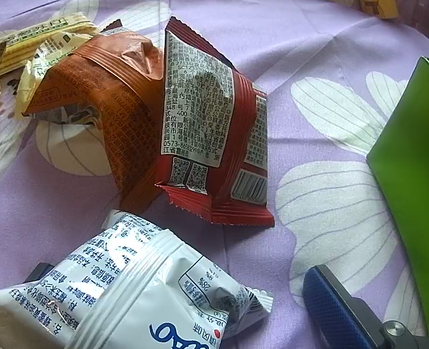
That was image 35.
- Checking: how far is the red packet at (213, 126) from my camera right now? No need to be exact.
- 10 cm or so.
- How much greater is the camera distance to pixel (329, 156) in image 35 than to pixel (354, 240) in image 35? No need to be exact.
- Estimated 3 cm.
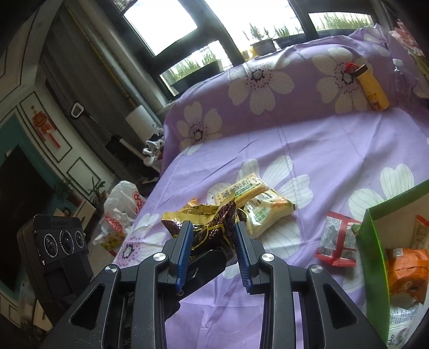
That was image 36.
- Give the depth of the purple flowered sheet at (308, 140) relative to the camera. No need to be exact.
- It's roughly 33 cm from the lens.
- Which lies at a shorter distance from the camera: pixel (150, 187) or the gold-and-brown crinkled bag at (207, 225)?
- The gold-and-brown crinkled bag at (207, 225) is in front.
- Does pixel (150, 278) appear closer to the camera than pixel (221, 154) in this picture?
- yes
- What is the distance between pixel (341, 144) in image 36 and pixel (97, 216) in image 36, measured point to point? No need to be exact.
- Roughly 226 cm in a straight line.
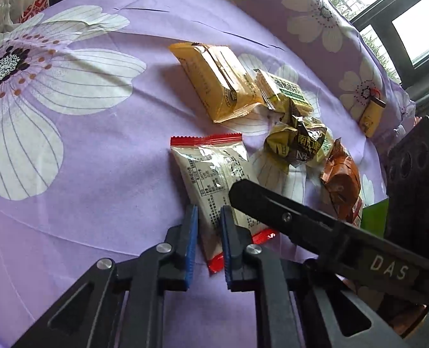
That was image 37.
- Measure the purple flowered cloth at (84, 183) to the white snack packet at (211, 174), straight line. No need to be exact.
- Approximately 8 cm.
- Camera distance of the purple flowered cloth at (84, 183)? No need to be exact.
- It's roughly 10 cm from the lens.
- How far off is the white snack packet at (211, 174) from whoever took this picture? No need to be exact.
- About 13 cm.
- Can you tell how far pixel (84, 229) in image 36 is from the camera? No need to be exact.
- Approximately 146 cm.
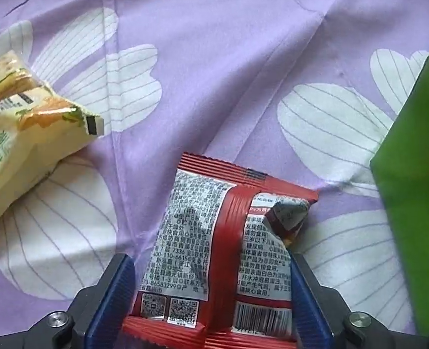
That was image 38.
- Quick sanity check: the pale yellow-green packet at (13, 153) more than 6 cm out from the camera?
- yes
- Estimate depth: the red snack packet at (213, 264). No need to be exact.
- Around 10 cm.
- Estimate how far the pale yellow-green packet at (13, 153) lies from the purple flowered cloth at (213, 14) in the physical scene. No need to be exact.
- I get 17 cm.
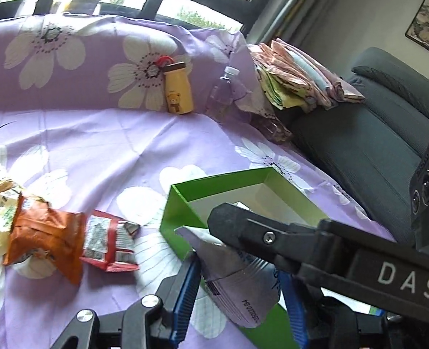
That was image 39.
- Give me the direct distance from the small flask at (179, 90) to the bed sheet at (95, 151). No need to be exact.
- About 30 cm.
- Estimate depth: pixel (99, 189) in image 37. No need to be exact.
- Depth: 10 cm.
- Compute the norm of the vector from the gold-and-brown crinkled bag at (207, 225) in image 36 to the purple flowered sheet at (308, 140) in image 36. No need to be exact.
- Straight line: 34 cm.
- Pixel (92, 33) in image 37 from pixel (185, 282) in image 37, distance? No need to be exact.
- My estimate is 21 cm.
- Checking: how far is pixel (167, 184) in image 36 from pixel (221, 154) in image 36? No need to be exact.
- That's roughly 19 cm.
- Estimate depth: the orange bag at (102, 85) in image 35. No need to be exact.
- The camera is 10 cm from the orange bag at (102, 85) in image 35.
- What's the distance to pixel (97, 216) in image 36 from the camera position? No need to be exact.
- Roughly 165 cm.
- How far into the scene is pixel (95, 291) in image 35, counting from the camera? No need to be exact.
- Roughly 6 cm.
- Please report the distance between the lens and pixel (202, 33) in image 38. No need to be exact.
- Roughly 20 cm from the viewpoint.
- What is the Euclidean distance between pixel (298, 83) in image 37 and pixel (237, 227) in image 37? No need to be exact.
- 30 cm
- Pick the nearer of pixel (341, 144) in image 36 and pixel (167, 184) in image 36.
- Going with pixel (341, 144) in image 36.
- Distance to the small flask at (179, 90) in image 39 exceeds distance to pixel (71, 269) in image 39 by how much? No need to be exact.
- Close to 39 cm.
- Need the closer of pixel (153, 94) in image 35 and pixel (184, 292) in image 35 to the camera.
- Pixel (184, 292) in image 35.
